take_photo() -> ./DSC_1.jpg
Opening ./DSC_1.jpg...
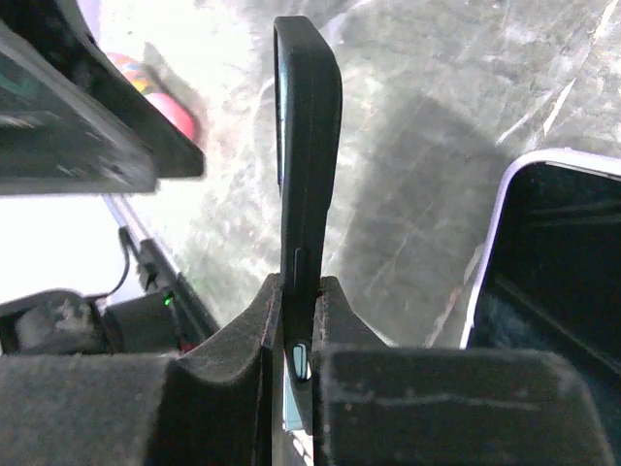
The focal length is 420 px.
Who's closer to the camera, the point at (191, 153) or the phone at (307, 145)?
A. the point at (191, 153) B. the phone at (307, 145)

B.

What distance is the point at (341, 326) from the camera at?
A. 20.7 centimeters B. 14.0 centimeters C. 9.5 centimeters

C.

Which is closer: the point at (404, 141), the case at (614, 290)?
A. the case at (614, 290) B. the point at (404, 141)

A.

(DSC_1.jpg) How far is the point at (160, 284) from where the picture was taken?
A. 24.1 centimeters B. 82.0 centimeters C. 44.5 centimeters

C.

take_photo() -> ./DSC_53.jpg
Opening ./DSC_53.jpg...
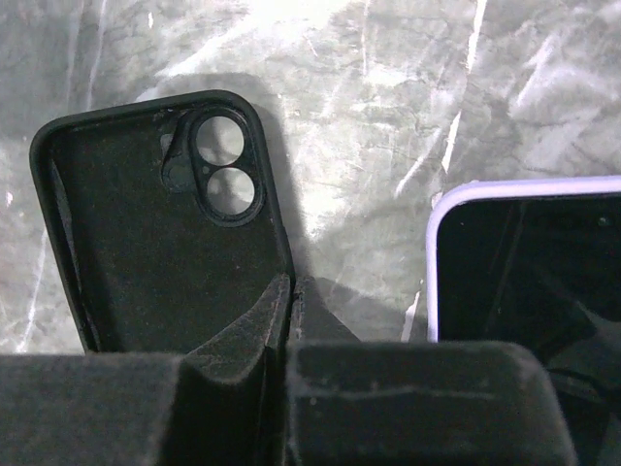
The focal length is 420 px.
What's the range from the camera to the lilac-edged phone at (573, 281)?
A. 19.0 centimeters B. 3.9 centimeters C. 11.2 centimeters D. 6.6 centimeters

C.

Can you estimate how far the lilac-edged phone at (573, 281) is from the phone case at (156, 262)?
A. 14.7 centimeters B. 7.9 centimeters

A.

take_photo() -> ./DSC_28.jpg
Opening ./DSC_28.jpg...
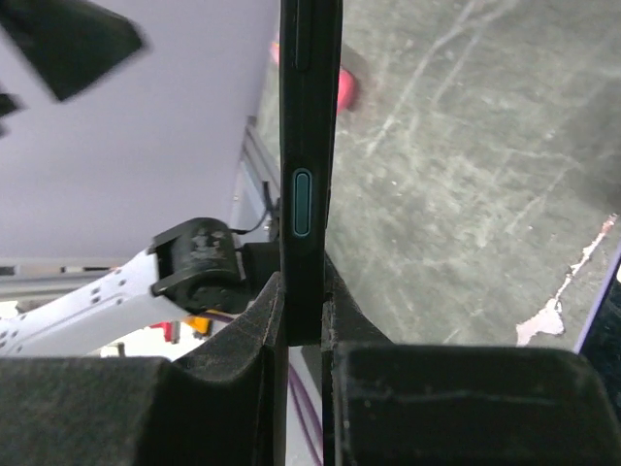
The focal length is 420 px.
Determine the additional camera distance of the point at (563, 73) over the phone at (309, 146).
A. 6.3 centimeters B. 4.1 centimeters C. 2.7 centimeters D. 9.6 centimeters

D.

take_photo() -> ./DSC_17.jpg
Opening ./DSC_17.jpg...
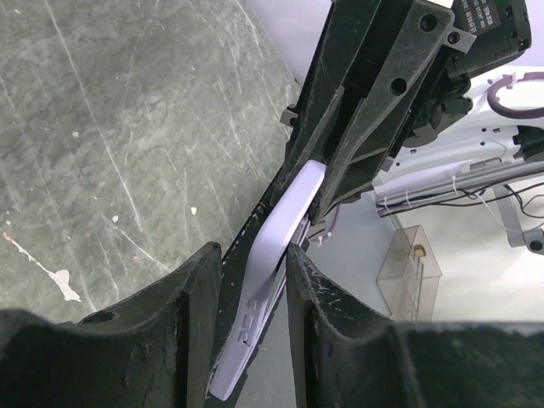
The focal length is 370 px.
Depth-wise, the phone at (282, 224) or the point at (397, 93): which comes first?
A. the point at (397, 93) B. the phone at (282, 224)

B.

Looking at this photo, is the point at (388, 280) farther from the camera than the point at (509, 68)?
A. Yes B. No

A.

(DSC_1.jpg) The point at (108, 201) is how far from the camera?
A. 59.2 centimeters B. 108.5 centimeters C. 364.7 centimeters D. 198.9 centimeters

A.

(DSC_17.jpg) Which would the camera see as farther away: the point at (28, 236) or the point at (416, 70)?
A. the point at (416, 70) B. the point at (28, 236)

B.

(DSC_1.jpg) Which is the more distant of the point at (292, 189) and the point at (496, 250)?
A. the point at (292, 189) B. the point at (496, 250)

B.

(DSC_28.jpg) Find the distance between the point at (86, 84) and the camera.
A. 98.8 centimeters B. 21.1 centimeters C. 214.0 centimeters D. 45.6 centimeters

B.

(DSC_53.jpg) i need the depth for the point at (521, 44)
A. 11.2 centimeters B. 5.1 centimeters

A.

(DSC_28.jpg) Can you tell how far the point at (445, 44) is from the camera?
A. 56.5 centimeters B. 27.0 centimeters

B.

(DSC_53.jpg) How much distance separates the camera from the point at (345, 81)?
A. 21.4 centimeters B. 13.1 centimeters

B.

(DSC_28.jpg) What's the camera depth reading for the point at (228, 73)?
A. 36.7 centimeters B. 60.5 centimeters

B.

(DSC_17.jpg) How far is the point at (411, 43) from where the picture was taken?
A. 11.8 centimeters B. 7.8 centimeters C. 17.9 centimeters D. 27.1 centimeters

C.

